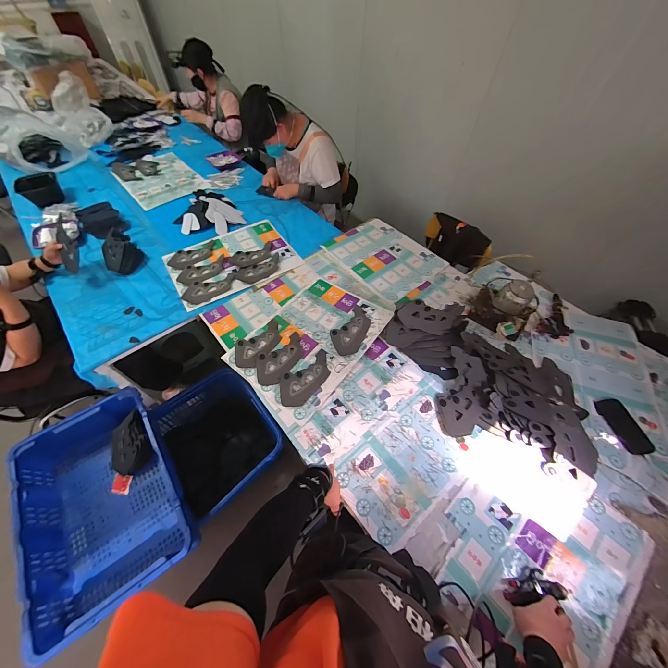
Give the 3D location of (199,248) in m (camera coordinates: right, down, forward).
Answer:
(-0.646, -0.413, 1.351)

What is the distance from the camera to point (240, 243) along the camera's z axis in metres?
1.37

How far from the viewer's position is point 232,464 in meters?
1.42

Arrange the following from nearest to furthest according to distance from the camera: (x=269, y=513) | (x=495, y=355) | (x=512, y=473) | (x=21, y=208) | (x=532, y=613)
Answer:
(x=269, y=513) < (x=532, y=613) < (x=512, y=473) < (x=495, y=355) < (x=21, y=208)

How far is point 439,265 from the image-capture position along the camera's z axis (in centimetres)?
132.4

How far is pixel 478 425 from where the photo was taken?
914 mm

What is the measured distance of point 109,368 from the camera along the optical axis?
109.5 centimetres

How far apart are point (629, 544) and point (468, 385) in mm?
564

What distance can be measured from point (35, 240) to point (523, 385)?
2243 millimetres

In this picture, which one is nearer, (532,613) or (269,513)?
(269,513)

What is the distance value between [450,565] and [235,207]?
175.0 centimetres

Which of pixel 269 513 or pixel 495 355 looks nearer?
pixel 269 513

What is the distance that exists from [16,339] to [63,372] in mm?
208

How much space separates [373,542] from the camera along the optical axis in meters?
0.72

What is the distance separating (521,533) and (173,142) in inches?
113.05

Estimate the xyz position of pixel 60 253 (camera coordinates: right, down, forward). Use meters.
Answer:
(-1.122, -0.333, 1.153)

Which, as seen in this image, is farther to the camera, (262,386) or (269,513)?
(262,386)

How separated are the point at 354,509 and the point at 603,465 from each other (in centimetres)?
81.2

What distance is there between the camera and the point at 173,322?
112.9 cm

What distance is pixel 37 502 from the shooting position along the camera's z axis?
1000mm

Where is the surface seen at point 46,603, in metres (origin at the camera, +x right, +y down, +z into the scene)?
(-0.859, 0.805, 0.839)

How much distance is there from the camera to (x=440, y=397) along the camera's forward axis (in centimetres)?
94.7

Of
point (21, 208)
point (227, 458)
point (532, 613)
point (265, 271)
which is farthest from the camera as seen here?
point (21, 208)
